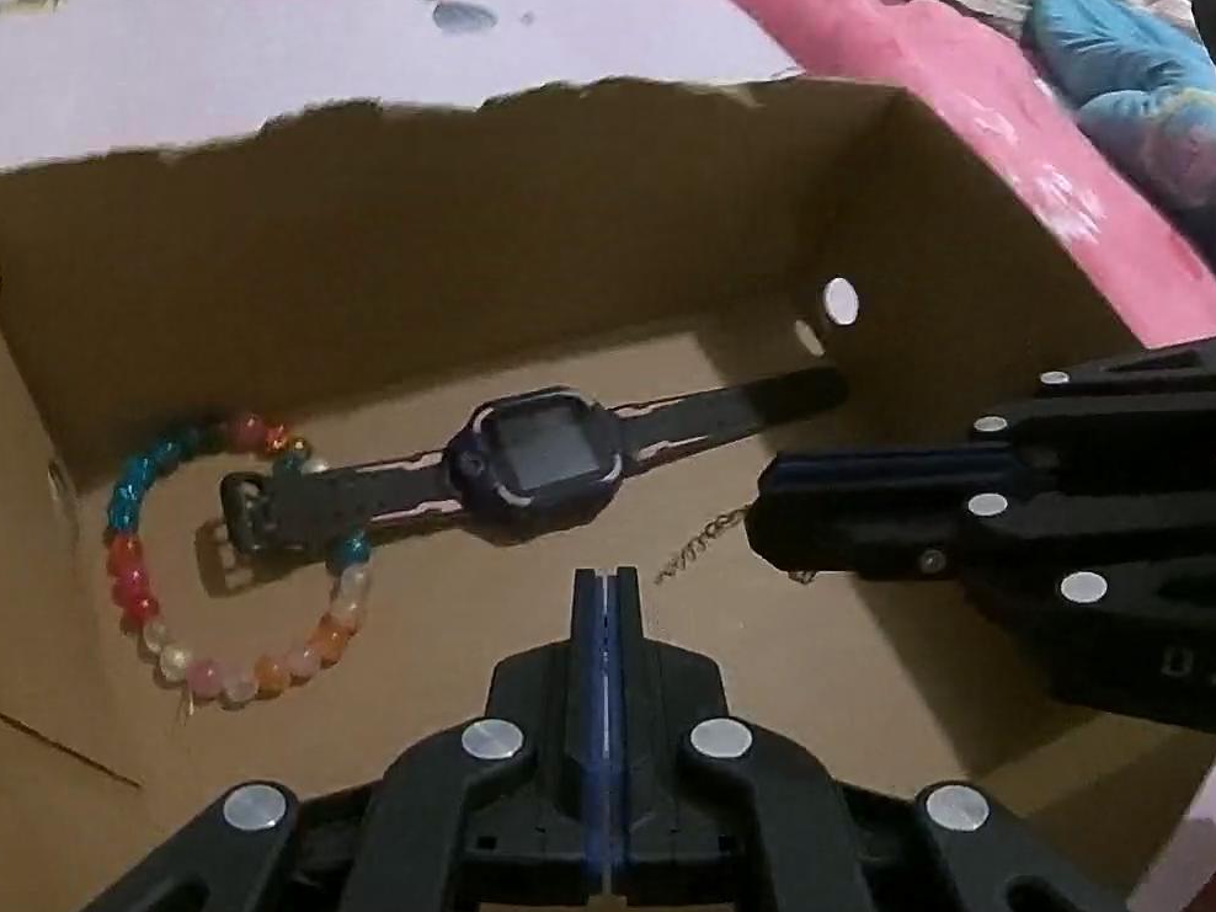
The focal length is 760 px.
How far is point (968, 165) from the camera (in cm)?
22.9
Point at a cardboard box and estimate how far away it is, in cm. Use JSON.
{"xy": [356, 276], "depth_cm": 19.5}
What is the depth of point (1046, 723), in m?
0.220
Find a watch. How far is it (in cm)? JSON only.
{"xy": [534, 459], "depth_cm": 22.5}
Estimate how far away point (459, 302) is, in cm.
22.5
